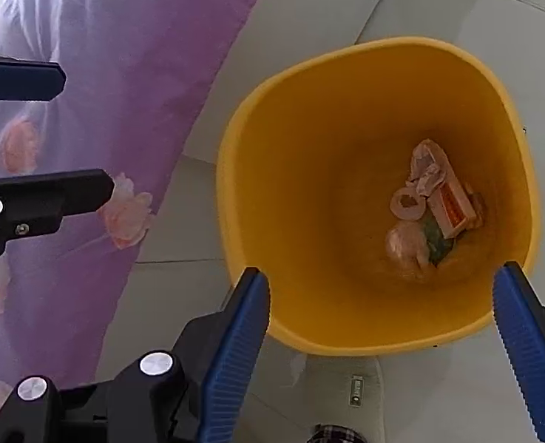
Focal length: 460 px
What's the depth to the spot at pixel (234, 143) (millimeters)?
roughly 337mm

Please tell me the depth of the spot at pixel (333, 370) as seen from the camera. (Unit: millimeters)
roughly 633mm

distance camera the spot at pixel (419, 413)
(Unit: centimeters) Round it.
roughly 62cm

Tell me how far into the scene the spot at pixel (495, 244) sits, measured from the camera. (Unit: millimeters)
roughly 417mm

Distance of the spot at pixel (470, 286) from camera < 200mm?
no

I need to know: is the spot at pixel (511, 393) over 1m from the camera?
no

